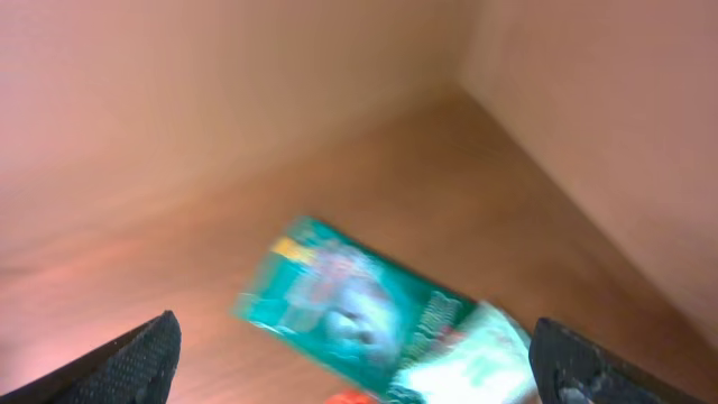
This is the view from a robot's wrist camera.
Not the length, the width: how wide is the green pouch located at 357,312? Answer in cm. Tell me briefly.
That'd be about 13.3 cm.

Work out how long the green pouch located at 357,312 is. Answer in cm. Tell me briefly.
It's 21.4 cm long.

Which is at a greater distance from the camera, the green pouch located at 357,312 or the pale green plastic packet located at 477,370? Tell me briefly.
The farther one is the green pouch.

